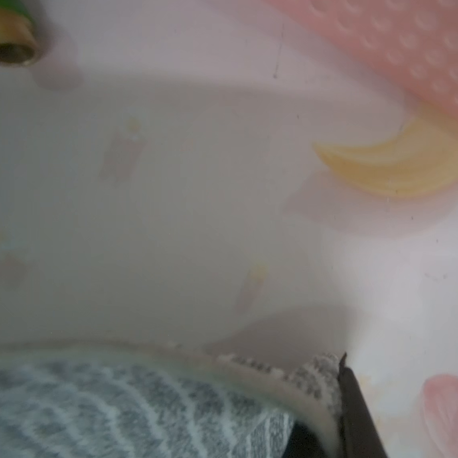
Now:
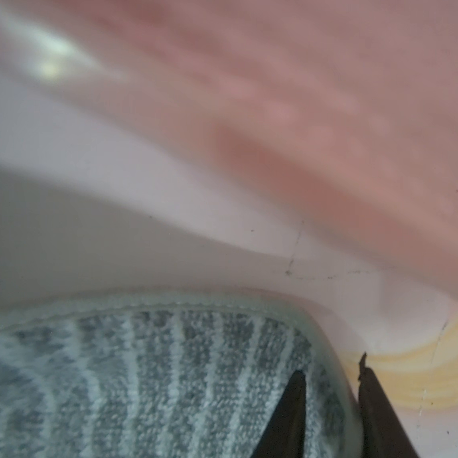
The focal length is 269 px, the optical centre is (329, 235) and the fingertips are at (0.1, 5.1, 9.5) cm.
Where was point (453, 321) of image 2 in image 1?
[407, 124]
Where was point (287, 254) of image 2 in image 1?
[273, 62]
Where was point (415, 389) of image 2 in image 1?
[381, 179]
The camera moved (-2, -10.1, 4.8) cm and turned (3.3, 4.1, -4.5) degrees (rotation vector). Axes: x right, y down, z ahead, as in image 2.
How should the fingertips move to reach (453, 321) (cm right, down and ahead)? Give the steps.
In image 1: (407, 124)
Lens distortion: small, but non-square pixels can throw off triangulation
Depth by eye ≈ 14.5 cm
Right of the camera ≈ 6.7 cm
Down from the camera ≈ 4.3 cm
Offset = (right, down, depth) − fingertips = (6.7, 4.3, 14.5) − (0.1, 5.1, 9.5) = (6.6, -0.8, 5.0) cm
Between the fingers? no
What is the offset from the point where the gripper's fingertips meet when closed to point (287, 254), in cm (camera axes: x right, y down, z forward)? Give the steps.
In image 1: (273, 62)
Lens distortion: small
Without the rotation = (273, 62) rotated by (-3.3, -4.1, 4.5) degrees = (268, 76)
Parallax in y = 76 − 254 = -178 px
Pixels from centre = 76 − 235 = -159 px
Depth = (focal length × move down − pixels from centre × move ahead) ÷ parallax = (269 × (-10.1) − (-159) × 4.8) ÷ (-178) = (-2716.9 − (-763.2)) ÷ (-178) = -1953.7 ÷ (-178) = 11.0 cm
Right of the camera = (x − centre x) × depth ÷ focal length = (287 − 329) × 11.0 ÷ 269 = -1.7 cm
Down from the camera = (y − centre y) × depth ÷ focal length = (254 − 235) × 11.0 ÷ 269 = 0.8 cm
Offset = (right, down, depth) − fingertips = (-1.7, 0.8, 11.0) − (0.1, 5.1, 9.5) = (-1.8, -4.3, 1.5) cm
Between the fingers? no
